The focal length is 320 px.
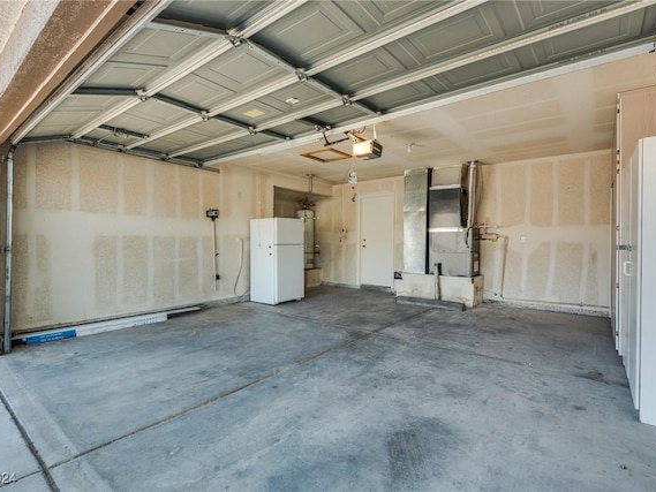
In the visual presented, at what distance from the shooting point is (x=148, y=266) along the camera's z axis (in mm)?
4770

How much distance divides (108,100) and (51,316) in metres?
2.78

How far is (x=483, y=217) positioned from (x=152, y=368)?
18.9 feet

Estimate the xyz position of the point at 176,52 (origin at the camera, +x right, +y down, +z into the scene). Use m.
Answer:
(-1.02, -1.31, 2.17)

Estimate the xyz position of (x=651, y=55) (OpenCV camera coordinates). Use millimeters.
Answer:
(2432, -1429, 2495)

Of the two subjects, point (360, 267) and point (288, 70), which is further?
point (360, 267)

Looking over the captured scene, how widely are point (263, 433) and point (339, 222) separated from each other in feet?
21.3

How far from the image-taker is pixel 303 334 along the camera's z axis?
401 centimetres

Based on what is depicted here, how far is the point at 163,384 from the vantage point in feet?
8.59

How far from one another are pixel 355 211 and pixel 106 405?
20.8ft

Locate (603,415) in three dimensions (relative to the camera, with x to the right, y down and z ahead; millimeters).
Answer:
(1832, 1128, 2202)

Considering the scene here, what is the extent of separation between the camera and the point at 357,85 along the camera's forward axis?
8.98ft

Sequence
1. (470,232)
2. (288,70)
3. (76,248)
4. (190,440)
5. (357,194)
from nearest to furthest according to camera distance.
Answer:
(190,440) < (288,70) < (76,248) < (470,232) < (357,194)

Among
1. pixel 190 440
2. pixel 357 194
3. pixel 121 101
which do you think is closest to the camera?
pixel 190 440

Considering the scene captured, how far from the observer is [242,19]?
6.22 feet

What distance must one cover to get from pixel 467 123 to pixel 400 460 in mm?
3601

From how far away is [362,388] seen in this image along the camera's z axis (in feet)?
8.37

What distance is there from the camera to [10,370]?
2863 millimetres

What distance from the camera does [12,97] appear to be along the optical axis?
2237mm

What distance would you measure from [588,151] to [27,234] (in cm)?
781

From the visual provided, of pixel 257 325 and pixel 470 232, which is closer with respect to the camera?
pixel 257 325

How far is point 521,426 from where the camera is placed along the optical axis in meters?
2.06

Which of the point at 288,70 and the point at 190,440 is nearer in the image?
the point at 190,440
